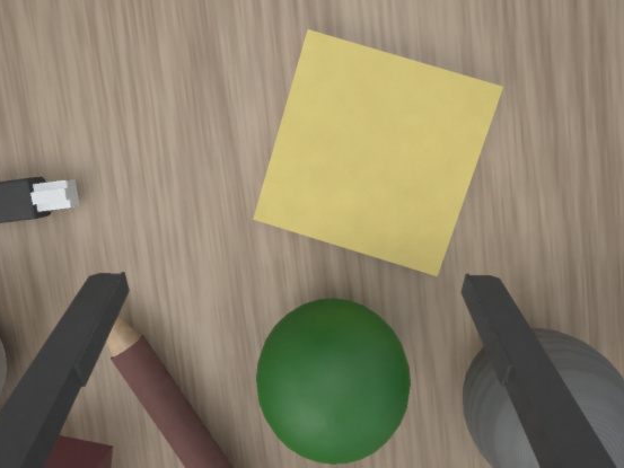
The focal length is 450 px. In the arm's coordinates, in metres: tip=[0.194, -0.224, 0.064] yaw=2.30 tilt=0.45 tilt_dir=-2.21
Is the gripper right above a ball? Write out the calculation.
Ball: at (333, 381)
Going straight down, the gripper lands at: (314, 228)
Offset right in the picture: about 0.009 m
Offset up in the picture: about -0.041 m
Picture right, in the arm's axes = (cos(yaw), sin(yaw)) = (cos(2.30), sin(2.30)) = (-0.666, 0.746)
Picture up, in the arm's axes = (-sin(yaw), cos(yaw)) = (-0.746, -0.666)
Move = offset right * picture right + offset up * picture up = 0.009 * (-0.666, 0.746) + (-0.041) * (-0.746, -0.666) = (0.025, 0.034) m
New position = tip + move = (0.194, -0.224) + (0.025, 0.034) = (0.219, -0.190) m
Length of the move = sqrt(0.025^2 + 0.034^2) = 0.042 m
Lined up (within 0.02 m)? 0.042 >= 0.02, so no
